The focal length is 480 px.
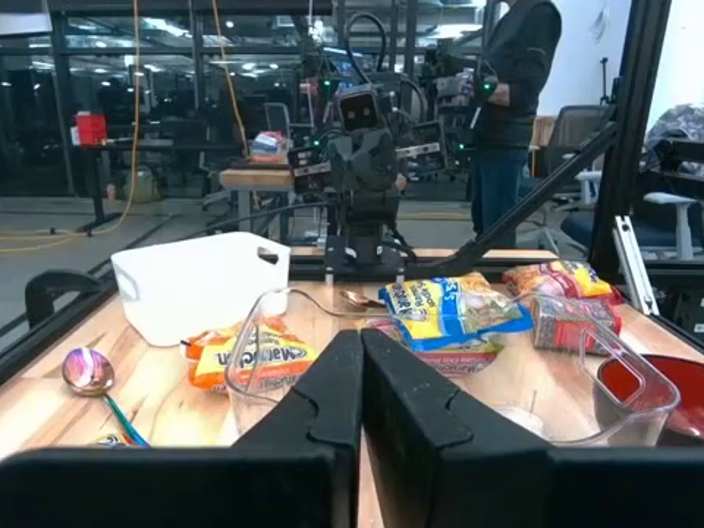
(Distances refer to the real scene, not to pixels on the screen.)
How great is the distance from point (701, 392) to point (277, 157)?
2.16 metres

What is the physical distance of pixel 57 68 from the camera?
13.857 ft

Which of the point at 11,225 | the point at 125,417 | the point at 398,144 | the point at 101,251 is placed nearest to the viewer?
the point at 125,417

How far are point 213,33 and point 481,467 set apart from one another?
4.95 meters

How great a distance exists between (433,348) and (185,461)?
423 millimetres

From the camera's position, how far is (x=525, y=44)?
75.47 inches

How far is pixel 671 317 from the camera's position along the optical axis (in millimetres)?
758

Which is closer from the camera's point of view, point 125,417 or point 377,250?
point 125,417

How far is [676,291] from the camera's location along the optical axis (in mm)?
749

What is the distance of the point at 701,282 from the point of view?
744 mm

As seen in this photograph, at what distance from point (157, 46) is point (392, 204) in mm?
4460

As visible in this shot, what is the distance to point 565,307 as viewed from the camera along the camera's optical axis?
1.787 feet

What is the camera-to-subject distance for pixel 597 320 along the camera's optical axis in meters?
0.52

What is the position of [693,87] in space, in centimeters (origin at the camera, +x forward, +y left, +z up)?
(389.7, -267.7, 139.1)

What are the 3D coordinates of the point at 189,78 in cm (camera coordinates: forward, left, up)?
(437.9, 153.0, 174.7)

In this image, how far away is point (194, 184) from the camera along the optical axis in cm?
472.1

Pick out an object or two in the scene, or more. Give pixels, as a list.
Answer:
- person (512,88)

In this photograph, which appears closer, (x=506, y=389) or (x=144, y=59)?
(x=506, y=389)
